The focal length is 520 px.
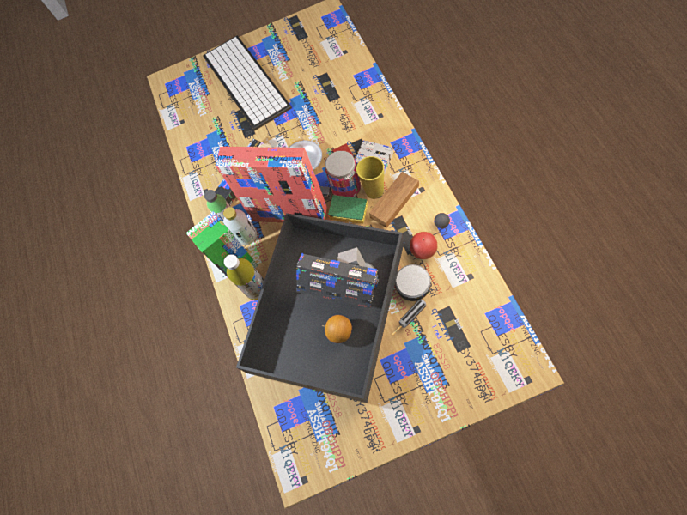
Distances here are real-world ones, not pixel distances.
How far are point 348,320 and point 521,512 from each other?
1.139 meters

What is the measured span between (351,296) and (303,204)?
0.262 metres

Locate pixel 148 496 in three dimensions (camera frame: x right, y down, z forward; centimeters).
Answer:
(-76.1, 93.1, 202.1)

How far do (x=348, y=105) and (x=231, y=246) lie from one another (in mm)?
585

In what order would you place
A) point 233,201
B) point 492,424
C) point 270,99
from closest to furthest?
point 233,201
point 270,99
point 492,424

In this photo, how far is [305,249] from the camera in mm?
1349

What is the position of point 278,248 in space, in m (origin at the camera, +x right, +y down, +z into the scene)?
(-0.161, -0.022, 1.292)

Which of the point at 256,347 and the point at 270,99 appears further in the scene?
the point at 270,99

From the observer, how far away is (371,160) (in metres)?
1.306

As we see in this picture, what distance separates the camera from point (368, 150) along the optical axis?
1405mm

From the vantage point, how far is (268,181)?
1.190 meters

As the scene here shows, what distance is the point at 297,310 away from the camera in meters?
1.288

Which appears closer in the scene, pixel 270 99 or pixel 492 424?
pixel 270 99

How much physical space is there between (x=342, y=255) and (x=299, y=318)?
0.192 meters

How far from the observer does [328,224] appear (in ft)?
4.264

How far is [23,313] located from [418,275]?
80.77 inches

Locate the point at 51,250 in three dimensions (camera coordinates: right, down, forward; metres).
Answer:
(-1.425, -0.036, 2.529)

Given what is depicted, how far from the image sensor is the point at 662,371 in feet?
6.310

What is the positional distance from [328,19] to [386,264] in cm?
86.6

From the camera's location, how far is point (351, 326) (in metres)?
1.220

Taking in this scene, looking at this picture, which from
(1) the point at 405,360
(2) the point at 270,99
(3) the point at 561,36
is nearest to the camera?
(1) the point at 405,360

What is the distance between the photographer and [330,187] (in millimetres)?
1386

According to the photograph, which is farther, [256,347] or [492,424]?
[492,424]
